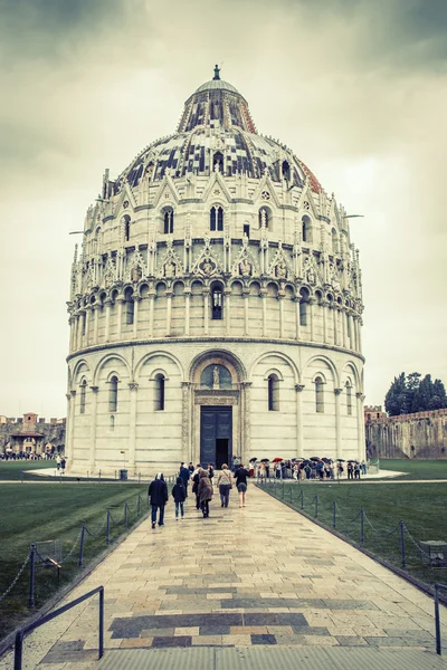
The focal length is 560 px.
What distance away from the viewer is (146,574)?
12.7m

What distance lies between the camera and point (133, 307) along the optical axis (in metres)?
48.8

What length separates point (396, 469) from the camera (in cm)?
5775

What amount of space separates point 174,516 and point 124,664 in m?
14.7

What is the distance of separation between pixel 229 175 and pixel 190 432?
76.0 feet

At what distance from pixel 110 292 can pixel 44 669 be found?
4355 cm

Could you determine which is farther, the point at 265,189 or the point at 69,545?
the point at 265,189

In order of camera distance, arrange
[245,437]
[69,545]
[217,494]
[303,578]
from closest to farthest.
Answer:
1. [303,578]
2. [69,545]
3. [217,494]
4. [245,437]

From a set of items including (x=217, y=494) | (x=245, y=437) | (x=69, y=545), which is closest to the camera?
(x=69, y=545)

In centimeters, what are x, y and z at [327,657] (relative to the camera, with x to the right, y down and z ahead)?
(147, 454, 782)

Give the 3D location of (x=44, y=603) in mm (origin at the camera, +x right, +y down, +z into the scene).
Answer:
(-3401, 5096, 10539)

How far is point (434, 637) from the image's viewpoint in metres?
8.84

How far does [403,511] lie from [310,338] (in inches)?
1049

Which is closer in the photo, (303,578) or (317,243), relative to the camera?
(303,578)

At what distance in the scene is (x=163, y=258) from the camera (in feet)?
157

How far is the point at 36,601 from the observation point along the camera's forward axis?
1066 cm

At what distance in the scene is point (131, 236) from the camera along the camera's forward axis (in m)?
50.7

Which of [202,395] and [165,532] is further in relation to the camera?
[202,395]

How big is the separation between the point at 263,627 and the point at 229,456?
36.6m

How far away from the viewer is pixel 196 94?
6600 cm

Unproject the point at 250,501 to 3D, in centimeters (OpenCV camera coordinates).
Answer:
(130, 793, 2638)

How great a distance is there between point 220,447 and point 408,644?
37.3 metres

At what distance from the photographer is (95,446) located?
48469 millimetres
